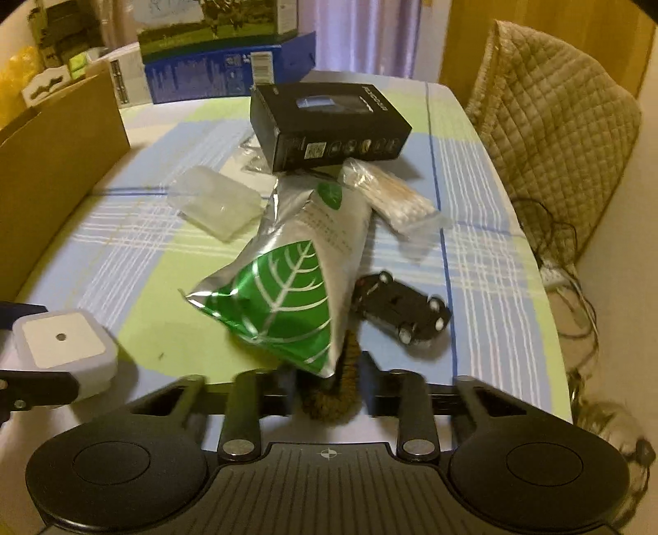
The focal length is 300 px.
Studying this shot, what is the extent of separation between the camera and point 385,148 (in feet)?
0.780

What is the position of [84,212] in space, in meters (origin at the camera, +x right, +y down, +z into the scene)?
(-0.282, -0.084, 0.270)

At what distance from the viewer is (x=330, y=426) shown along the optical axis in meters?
0.152

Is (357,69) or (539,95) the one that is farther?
(357,69)

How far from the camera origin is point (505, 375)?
0.547 ft

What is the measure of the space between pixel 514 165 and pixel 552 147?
0.110 m

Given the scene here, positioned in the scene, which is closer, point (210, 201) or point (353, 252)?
point (353, 252)

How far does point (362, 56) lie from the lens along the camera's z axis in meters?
1.113

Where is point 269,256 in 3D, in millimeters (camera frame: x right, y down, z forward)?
(-27, -13, 144)

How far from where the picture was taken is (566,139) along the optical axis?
46.0 centimetres

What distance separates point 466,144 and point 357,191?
0.239 meters

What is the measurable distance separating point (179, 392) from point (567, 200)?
822 millimetres

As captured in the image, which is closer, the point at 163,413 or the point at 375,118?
the point at 163,413

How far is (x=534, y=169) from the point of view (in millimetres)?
539

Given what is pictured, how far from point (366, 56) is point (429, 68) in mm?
297

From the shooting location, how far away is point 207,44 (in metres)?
0.367

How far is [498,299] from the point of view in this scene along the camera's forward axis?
0.666 ft

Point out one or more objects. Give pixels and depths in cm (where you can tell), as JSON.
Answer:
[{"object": "chair", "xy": [551, 119], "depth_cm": 44.1}, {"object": "brown ring", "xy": [341, 390]}]
